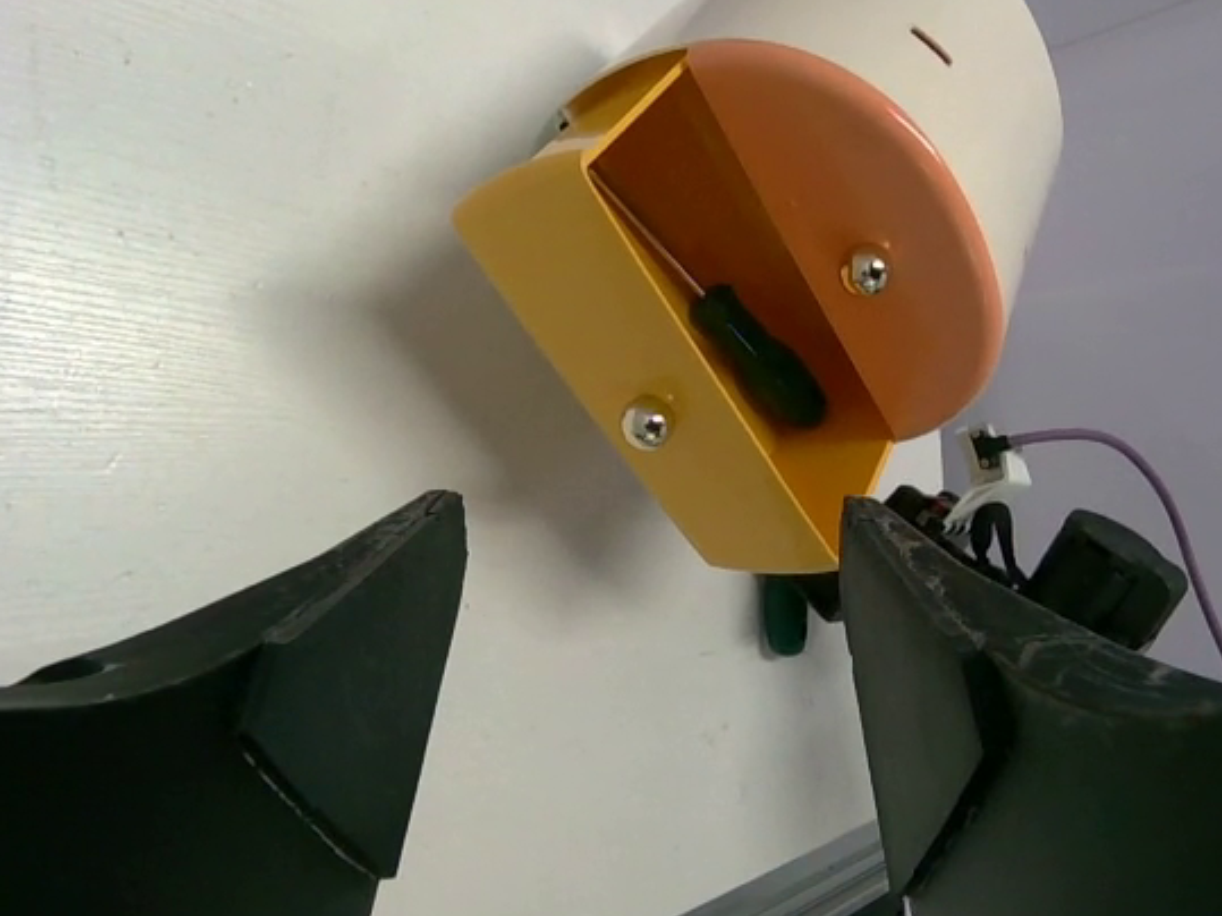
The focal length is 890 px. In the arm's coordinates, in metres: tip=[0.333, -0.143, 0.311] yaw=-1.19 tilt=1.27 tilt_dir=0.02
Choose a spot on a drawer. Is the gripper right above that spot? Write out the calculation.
Drawer: at (586, 291)
Spot straight below the gripper: (97, 563)
Offset right in the picture ~ 0.113 m
Offset up in the picture ~ 0.105 m
Picture right, in the arm's axes = (cos(yaw), sin(yaw)) = (cos(-1.19), sin(-1.19)) = (0.372, -0.928)
Picture up, in the arm's axes = (-sin(yaw), cos(yaw)) = (0.928, 0.372)
Move = offset right * picture right + offset up * picture up = 0.113 * (0.372, -0.928) + 0.105 * (0.928, 0.372) = (0.139, -0.066) m
Goal = tip + move = (0.333, -0.143) + (0.139, -0.066) = (0.472, -0.209) m
Distance to move = sqrt(0.139**2 + (-0.066)**2) = 0.154 m
Lined up (within 0.02 m)? 0.154 >= 0.02, so no
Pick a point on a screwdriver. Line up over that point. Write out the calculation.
Screwdriver: at (758, 354)
Spot straight below the gripper: (97, 563)
Offset right in the picture ~ 0.247 m
Offset up in the picture ~ 0.111 m
Picture right, in the arm's axes = (cos(yaw), sin(yaw)) = (cos(-1.19), sin(-1.19)) = (0.372, -0.928)
Picture up, in the arm's axes = (-sin(yaw), cos(yaw)) = (0.928, 0.372)
Move = offset right * picture right + offset up * picture up = 0.247 * (0.372, -0.928) + 0.111 * (0.928, 0.372) = (0.195, -0.188) m
Goal = tip + move = (0.333, -0.143) + (0.195, -0.188) = (0.528, -0.331) m
Distance to move = sqrt(0.195**2 + (-0.188)**2) = 0.271 m
Lined up before moving (within 0.02 m)? 0.271 >= 0.02, so no
